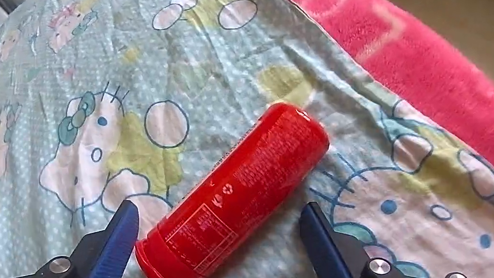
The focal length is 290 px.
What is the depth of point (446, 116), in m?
0.112
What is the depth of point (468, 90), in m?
0.112
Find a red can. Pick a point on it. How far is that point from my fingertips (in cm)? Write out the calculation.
Where the fingertips would meet: pixel (221, 214), depth ≈ 12.9 cm
Red can: pixel (237, 197), depth ≈ 10.7 cm
Forward = object depth - fingertip depth = 10.7 - 12.9 = -2.2 cm
Right of the fingertips ≈ 0.6 cm
Down from the fingertips ≈ -1.3 cm
Total distance = sqrt(forward^2 + right^2 + down^2) = sqrt((-2.2)^2 + 0.6^2 + (-1.3)^2) = 2.6 cm
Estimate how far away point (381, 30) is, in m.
0.151
